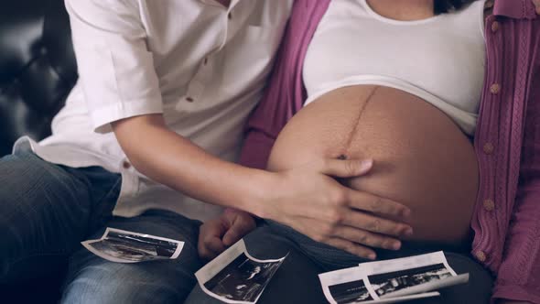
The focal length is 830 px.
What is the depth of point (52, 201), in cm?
95.4
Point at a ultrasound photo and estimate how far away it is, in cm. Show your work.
Location: (133, 246)
Edge pixels: (82, 244), (181, 248)
Size in the image = sqrt((181 - 82)**2 + (248 - 244)**2) = 99 px
Real size ~ 11.0 cm
Depth = focal length * real size / size in the image = 830 * 11.0 / 99 = 92.2 cm
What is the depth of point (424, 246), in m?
0.91
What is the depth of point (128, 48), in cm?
94.1
